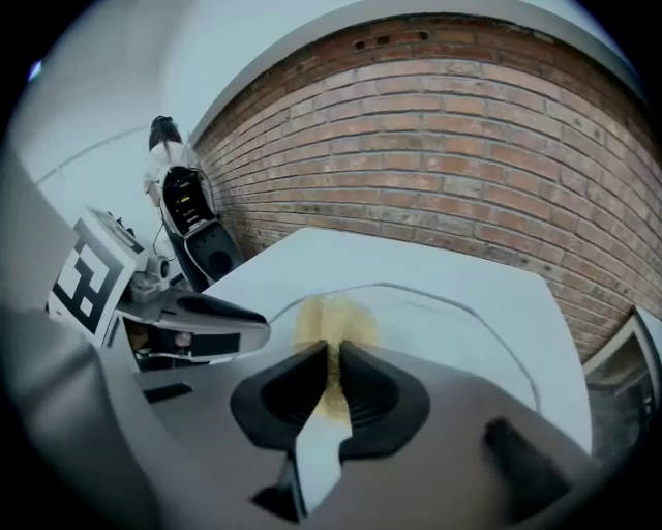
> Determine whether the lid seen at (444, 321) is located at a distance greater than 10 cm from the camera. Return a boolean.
True
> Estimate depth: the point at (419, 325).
21.7 cm.
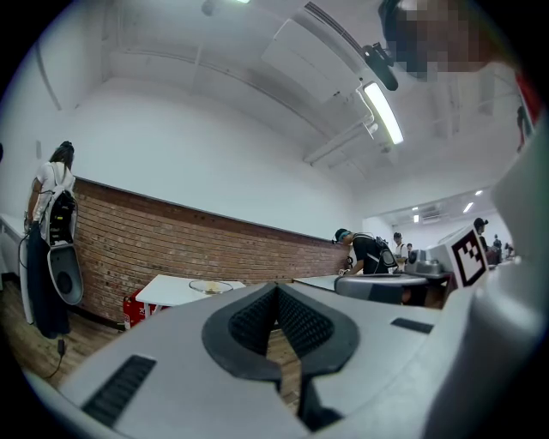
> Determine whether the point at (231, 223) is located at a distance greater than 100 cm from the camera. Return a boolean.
True
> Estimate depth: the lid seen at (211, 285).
88.6 cm.
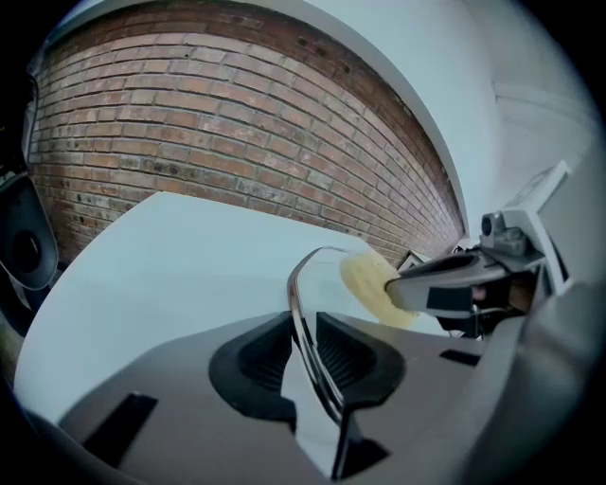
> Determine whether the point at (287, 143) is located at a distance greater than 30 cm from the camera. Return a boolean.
True
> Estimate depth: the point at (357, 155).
54.9 cm.
